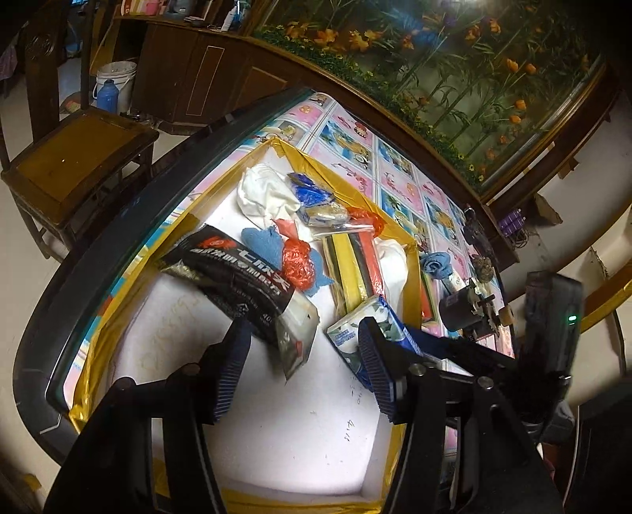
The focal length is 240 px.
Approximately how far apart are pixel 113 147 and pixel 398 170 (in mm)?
771

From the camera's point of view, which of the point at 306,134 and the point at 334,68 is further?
the point at 334,68

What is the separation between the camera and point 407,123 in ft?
3.723

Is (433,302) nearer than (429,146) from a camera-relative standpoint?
Yes

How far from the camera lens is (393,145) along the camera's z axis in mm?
638

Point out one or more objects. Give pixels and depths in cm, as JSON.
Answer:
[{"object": "blue rag", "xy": [263, 245], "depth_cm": 18.4}]

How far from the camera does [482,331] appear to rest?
308 mm

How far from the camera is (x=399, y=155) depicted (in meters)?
0.629

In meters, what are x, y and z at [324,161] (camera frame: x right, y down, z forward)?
(0.031, -0.158, 0.369)

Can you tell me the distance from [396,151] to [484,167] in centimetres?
110.5

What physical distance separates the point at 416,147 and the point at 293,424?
4.642 ft

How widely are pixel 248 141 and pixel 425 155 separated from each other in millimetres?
1250

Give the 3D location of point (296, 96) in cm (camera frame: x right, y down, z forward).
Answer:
(-2.0, -37.7, 47.4)

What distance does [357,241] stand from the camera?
0.795 ft

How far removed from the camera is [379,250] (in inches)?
10.60

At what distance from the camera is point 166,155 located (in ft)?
0.747

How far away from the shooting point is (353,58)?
3.111ft

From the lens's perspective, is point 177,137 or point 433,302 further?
point 177,137
